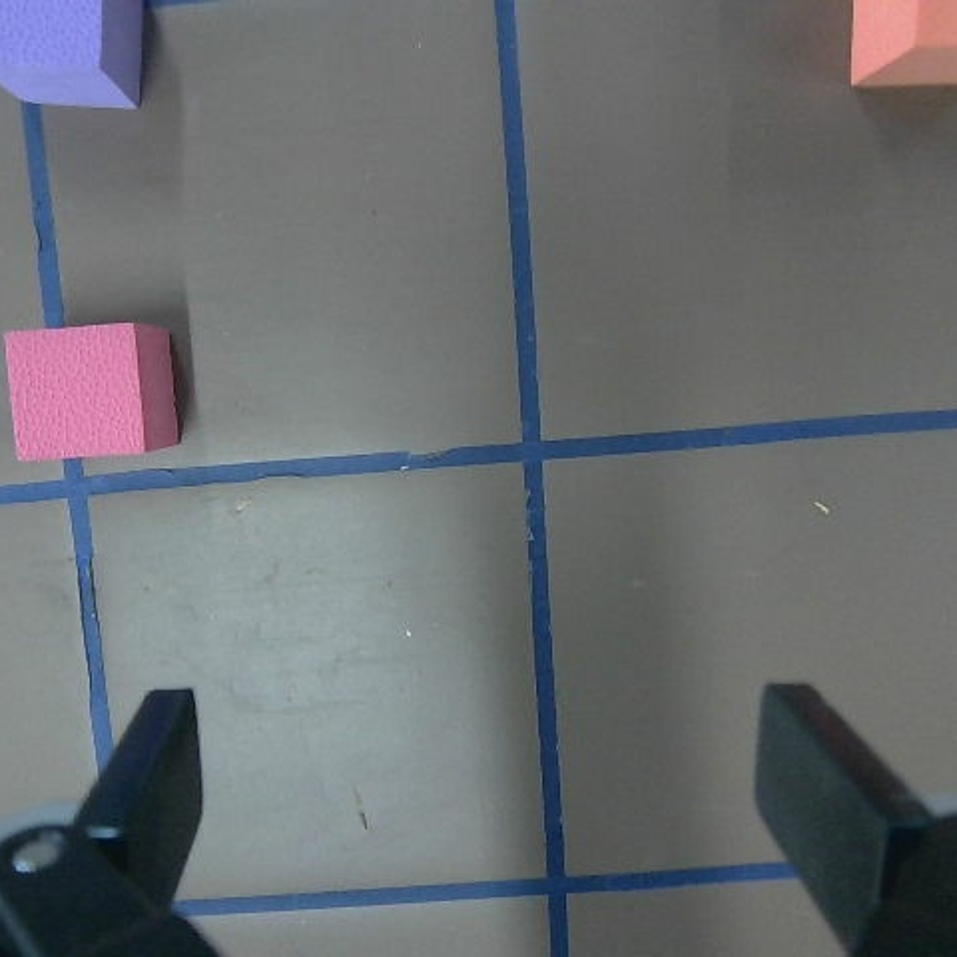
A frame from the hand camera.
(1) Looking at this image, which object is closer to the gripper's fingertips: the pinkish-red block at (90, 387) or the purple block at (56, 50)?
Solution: the pinkish-red block
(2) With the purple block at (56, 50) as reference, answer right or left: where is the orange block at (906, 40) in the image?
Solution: right
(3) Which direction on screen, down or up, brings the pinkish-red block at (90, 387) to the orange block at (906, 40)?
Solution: up
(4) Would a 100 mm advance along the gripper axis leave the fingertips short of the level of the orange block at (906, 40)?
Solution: yes
